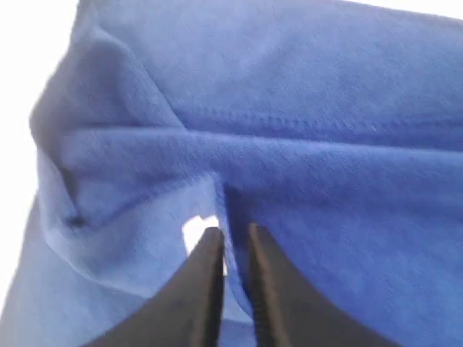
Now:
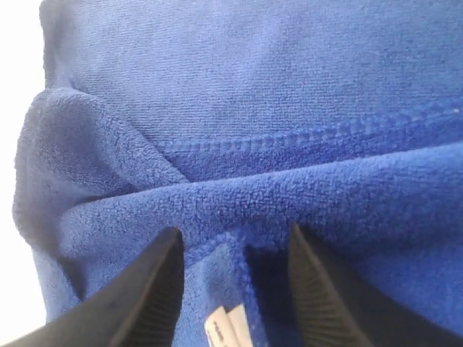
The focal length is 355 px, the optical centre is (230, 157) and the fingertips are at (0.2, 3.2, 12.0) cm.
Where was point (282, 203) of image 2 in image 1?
[256, 159]
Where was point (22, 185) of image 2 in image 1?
[47, 100]
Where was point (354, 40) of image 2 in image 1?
[326, 65]
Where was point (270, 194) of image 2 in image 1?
[249, 152]
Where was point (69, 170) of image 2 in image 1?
[90, 98]
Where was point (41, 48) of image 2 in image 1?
out of view
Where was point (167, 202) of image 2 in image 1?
[171, 141]
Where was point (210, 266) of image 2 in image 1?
[194, 191]
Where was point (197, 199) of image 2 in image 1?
[195, 145]
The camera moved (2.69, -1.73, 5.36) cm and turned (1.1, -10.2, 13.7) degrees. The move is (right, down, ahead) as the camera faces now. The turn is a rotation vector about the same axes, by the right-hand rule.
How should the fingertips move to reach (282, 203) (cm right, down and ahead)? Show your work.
Same point in image 1: (256, 159)
Lens distortion: small
Corrected for the turn = (256, 159) rotated by (-1.1, 10.2, -13.7) degrees = (321, 152)
Shift in y = 152 - 203 = -51 px
Pixels from centre = 152 - 157 = -5 px
Depth = (focal length × move down - pixels from centre × move ahead) / shift = (355 × (-1.73) - (-5) × 5.36) / (-51) = (-614.15 - (-26.8)) / (-51) = -587.35 / (-51) = 11.5 cm
Right of the camera = (x - centre x) × depth / focal length = (282 - 230) × 11.5 / 355 = 1.7 cm
Down from the camera = (y - centre y) × depth / focal length = (203 - 157) × 11.5 / 355 = 1.5 cm
From the fingertips = (right, down, depth) - fingertips = (1.7, 1.5, 11.5) - (0.2, 3.2, 12.0) = (1.5, -1.7, -0.5) cm
Between the fingers? maybe
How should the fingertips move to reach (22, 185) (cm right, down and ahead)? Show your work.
Same point in image 1: (47, 100)
Lens distortion: small
Corrected for the turn = (47, 100) rotated by (-1.1, 10.2, -13.7) degrees = (114, 145)
Shift in x = 114 - 22 = 92 px
Pixels from centre = 114 - 230 = -116 px
Depth = (focal length × move right - pixels from centre × move ahead) / shift = (355 × 2.69 - (-116) × 5.36) / 92 = (954.95 - (-621.76)) / 92 = 1576.71 / 92 = 17.1 cm
Right of the camera = (x - centre x) × depth / focal length = (22 - 230) × 17.1 / 355 = -10.0 cm
Down from the camera = (y - centre y) × depth / focal length = (185 - 157) × 17.1 / 355 = 1.3 cm
From the fingertips = (right, down, depth) - fingertips = (-10.0, 1.3, 17.1) - (0.2, 3.2, 12.0) = (-10.2, -1.9, 5.1) cm
Between the fingers? no
